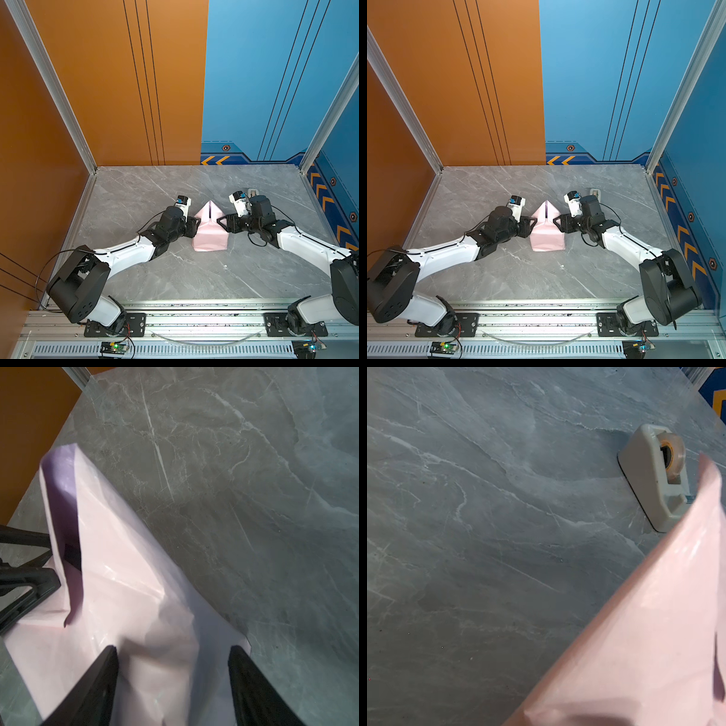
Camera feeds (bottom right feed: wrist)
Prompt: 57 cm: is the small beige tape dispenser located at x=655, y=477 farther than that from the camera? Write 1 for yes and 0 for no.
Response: 0

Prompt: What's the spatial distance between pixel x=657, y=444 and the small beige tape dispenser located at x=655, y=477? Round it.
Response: ~4 cm

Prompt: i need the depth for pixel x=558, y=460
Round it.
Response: ~36 cm

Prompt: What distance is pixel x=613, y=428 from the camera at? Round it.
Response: ~44 cm

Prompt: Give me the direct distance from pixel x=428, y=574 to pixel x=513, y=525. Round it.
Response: ~9 cm

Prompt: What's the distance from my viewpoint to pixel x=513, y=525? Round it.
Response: ~29 cm

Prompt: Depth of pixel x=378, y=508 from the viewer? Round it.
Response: ~25 cm

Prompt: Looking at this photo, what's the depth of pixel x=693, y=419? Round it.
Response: ~55 cm

